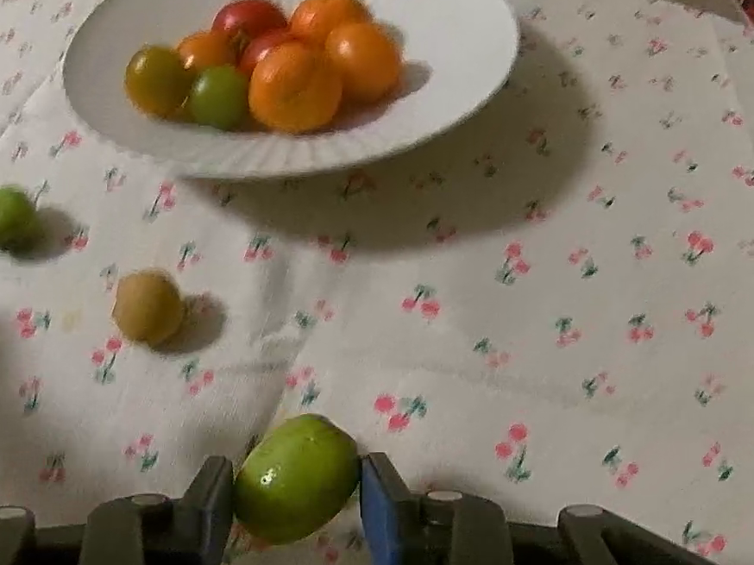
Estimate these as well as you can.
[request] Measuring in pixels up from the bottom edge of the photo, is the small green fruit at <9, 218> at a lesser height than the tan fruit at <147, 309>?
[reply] no
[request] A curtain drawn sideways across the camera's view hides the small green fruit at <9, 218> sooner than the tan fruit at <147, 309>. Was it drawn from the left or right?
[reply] left
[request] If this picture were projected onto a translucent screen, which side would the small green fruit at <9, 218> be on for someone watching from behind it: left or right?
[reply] right
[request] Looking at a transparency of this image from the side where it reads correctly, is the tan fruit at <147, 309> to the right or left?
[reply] left
